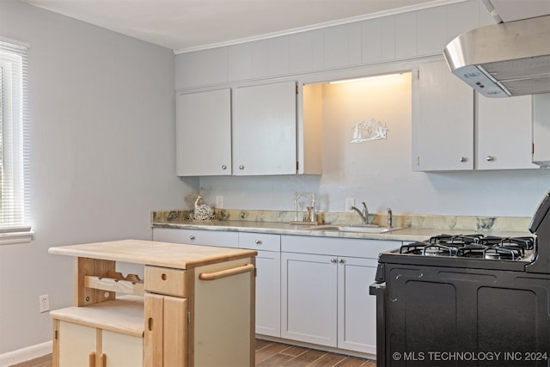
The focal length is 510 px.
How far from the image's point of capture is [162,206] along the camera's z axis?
15.2 ft

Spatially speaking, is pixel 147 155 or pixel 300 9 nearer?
pixel 300 9

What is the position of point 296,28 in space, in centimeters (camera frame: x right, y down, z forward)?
(17, -121, 401)

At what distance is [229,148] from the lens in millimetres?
4430

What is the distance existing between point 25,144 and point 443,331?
118 inches

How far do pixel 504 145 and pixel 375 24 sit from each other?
126cm

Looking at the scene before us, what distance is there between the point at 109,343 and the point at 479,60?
211 cm

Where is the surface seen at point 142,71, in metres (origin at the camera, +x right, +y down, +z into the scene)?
(-1.15, -0.97, 4.43)

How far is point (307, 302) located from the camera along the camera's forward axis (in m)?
3.66

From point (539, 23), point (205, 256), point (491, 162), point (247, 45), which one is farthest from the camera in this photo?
point (247, 45)

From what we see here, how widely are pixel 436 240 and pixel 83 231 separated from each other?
2718 mm

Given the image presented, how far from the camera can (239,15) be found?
375 cm

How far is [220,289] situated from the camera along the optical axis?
245 cm

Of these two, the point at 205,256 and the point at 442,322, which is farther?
the point at 205,256

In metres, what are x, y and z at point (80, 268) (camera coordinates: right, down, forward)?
(-1.08, 0.47, 2.83)

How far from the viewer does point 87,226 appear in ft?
13.0

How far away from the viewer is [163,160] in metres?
4.64

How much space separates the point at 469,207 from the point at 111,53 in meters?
3.02

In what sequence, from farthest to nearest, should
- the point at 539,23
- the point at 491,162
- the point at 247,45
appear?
1. the point at 247,45
2. the point at 491,162
3. the point at 539,23

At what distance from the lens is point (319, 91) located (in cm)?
424

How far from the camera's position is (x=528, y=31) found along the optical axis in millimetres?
1740

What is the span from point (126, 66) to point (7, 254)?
1.79m

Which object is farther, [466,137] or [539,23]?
[466,137]
